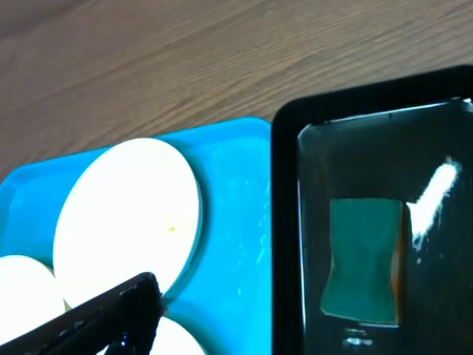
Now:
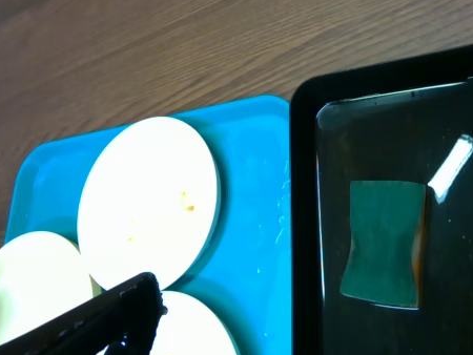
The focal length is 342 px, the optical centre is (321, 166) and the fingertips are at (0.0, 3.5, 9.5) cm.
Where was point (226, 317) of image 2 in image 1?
[205, 341]
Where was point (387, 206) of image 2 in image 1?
[365, 223]
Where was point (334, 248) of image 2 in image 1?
[315, 267]
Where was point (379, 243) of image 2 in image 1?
[358, 261]
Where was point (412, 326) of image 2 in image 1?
[391, 344]
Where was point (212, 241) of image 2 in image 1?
[193, 262]
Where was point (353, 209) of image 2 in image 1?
[333, 227]
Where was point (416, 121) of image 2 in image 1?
[393, 141]
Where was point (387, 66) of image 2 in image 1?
[365, 89]
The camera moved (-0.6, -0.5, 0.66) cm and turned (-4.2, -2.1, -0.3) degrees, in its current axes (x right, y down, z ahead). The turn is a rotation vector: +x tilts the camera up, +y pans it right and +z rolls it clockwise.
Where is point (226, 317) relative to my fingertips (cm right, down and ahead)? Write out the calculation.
Match in image 1: (205, 341)
Lens distortion: small
Corrected for the turn = (205, 341) rotated by (4.2, 2.1, 0.3) degrees = (222, 308)
Parallax in y = 308 - 317 = -9 px, too small to triangulate
Depth ≈ 31.3 cm
Right of the camera = (x - centre x) * depth / focal length = (226 - 321) * 31.3 / 342 = -8.7 cm
Down from the camera = (y - centre y) * depth / focal length = (317 - 166) * 31.3 / 342 = 13.8 cm
Offset = (right, down, depth) - fingertips = (-8.7, 13.8, 31.3) - (0.0, 3.5, 9.5) = (-8.7, 10.3, 21.8) cm
Between the fingers? no
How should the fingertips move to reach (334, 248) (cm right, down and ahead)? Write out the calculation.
Match in image 1: (315, 267)
Lens distortion: small
Corrected for the turn = (315, 267) rotated by (4.2, 2.1, 0.3) degrees = (327, 240)
Parallax in y = 240 - 248 = -8 px, too small to triangulate
Depth ≈ 29.1 cm
Right of the camera = (x - centre x) * depth / focal length = (334 - 321) * 29.1 / 342 = 1.1 cm
Down from the camera = (y - centre y) * depth / focal length = (248 - 166) * 29.1 / 342 = 7.0 cm
Offset = (right, down, depth) - fingertips = (1.1, 7.0, 29.1) - (0.0, 3.5, 9.5) = (1.1, 3.5, 19.6) cm
Between the fingers? no
